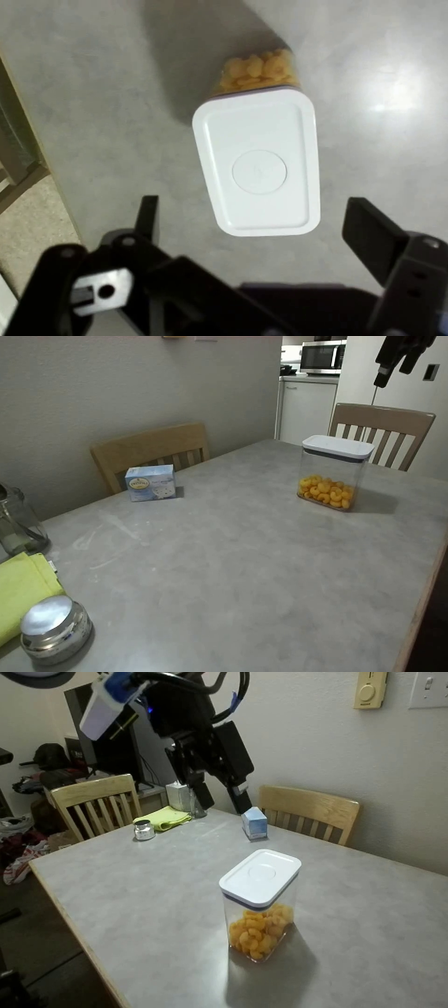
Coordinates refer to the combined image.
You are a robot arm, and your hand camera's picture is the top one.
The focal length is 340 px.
The breadth of the lid at (x=265, y=212) is about 10.7 centimeters.
Measured from the camera, the lid at (x=265, y=212) is 34.8 centimeters away.
